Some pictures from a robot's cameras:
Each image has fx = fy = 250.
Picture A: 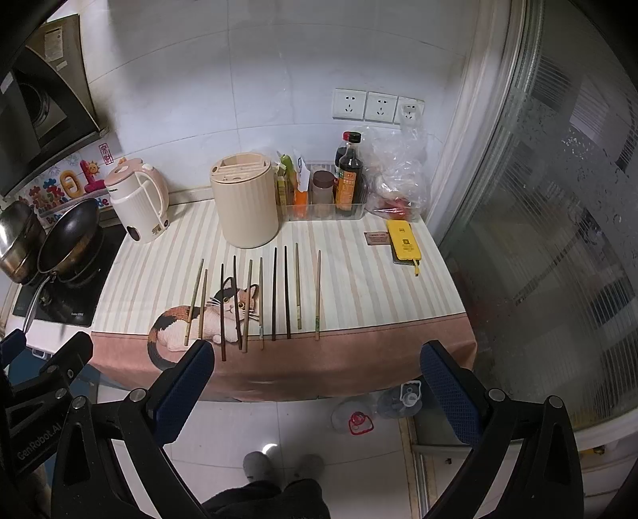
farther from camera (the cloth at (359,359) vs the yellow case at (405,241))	yellow case
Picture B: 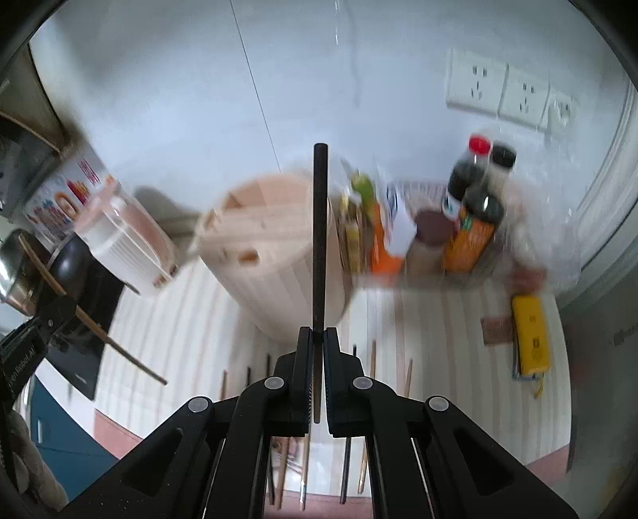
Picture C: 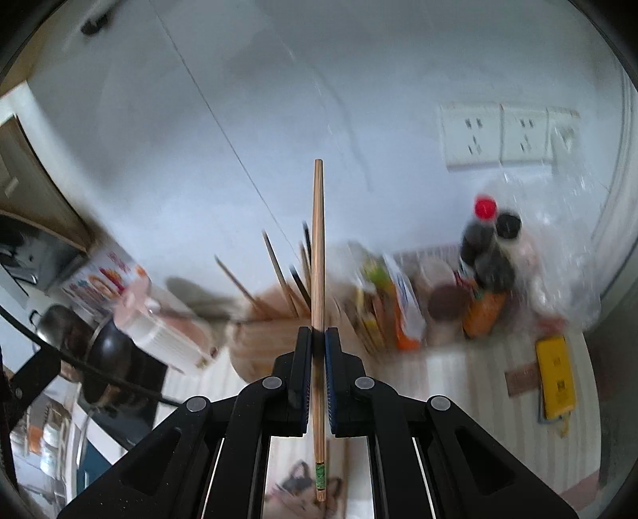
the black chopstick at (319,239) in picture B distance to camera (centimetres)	10.3
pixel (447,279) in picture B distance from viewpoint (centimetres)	36.7
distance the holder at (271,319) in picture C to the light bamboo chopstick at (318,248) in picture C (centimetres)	18.7
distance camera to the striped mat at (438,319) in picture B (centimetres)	35.6
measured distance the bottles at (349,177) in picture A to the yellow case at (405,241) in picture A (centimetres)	22.3
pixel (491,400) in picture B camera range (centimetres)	27.0
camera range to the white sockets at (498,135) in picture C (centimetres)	22.0
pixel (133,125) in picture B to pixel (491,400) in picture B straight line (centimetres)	74.9
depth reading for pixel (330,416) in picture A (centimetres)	103.1
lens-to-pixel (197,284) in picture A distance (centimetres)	54.3
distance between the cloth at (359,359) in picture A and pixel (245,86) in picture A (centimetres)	69.5
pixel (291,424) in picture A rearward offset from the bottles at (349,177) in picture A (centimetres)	40.2
